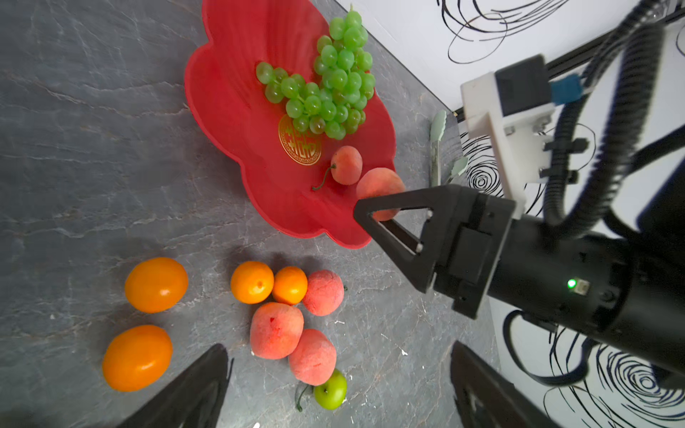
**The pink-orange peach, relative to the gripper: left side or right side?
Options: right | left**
right

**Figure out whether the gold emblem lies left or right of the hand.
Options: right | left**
left

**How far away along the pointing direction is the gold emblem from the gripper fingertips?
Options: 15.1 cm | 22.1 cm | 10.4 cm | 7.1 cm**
22.1 cm

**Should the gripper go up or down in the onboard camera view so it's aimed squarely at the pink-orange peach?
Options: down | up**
up

